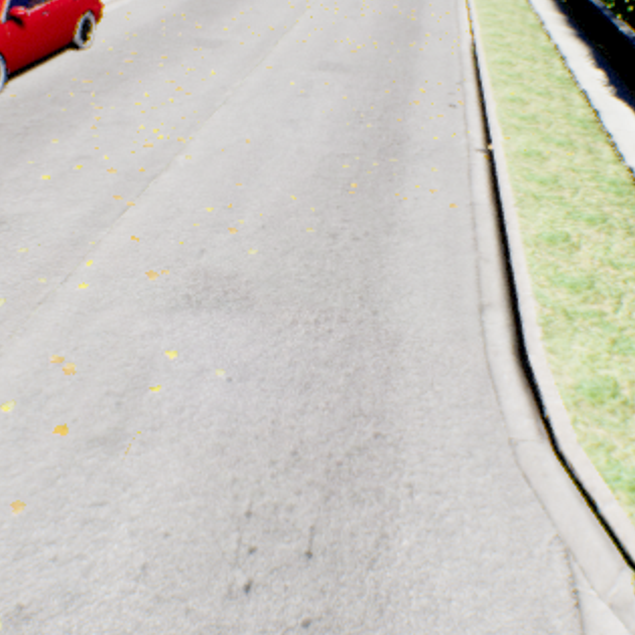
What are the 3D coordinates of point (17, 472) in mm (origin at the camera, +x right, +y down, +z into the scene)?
(-2045, 1024, 4430)

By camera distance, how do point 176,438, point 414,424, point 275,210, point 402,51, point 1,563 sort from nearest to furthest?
point 1,563, point 176,438, point 414,424, point 275,210, point 402,51

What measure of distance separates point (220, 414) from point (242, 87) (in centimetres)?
754

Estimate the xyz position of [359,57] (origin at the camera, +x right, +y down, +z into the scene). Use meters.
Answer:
(0.90, -5.67, 13.41)

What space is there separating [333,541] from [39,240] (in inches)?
167

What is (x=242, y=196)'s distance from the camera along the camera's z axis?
7873mm

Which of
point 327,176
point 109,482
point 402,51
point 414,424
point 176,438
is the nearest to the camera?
point 109,482

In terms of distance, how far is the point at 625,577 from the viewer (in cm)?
470

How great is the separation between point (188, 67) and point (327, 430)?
8.61m

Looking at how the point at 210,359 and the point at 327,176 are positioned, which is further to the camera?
the point at 327,176

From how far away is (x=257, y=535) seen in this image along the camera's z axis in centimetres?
442

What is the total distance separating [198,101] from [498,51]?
8.54 meters

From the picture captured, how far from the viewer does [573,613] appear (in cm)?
443

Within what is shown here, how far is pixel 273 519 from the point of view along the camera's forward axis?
453 cm

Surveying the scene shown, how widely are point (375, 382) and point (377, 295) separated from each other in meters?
1.27

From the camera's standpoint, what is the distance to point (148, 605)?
13.0ft

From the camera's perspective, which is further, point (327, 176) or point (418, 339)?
point (327, 176)

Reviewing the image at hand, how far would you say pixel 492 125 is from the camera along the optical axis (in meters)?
10.9

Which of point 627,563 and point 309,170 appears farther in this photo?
point 309,170

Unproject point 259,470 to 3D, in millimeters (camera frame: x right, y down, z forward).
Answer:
(-438, 1058, 4803)

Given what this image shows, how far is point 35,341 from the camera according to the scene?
538 cm

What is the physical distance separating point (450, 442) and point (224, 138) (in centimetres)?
576

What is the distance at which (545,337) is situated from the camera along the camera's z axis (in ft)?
21.2
